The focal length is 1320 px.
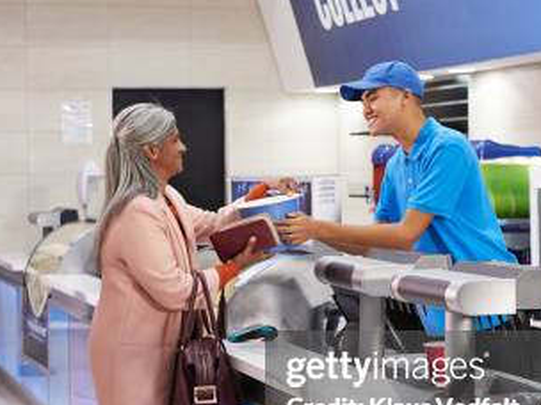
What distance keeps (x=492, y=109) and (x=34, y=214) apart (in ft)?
10.6

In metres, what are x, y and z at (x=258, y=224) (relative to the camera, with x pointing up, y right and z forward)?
(-0.06, -0.03, 3.60)

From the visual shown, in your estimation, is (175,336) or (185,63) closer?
(175,336)

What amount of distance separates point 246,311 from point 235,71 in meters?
5.99

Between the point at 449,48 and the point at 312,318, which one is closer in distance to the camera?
the point at 312,318

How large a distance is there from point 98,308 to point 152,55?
5957mm

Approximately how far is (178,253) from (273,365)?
1.40 feet

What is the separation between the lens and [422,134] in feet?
12.5

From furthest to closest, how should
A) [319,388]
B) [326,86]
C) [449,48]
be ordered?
1. [326,86]
2. [449,48]
3. [319,388]

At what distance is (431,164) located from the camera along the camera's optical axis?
12.3 feet

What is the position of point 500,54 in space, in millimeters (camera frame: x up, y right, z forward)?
(719, 1114, 6561)

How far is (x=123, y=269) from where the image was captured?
12.3ft

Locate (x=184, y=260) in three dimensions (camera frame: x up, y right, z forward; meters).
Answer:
(-0.17, -0.25, 3.80)

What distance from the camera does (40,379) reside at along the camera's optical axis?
7.64m

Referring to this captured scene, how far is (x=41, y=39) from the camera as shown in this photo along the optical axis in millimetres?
9386

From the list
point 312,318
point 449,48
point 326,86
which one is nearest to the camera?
point 312,318

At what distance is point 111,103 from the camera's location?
9.57 meters

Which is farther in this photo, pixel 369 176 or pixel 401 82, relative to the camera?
pixel 369 176

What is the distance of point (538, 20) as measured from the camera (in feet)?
20.0

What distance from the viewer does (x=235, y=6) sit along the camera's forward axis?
9726 millimetres

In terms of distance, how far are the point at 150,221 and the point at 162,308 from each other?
0.83ft

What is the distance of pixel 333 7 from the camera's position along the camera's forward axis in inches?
325

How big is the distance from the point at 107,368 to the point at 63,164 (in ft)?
19.2
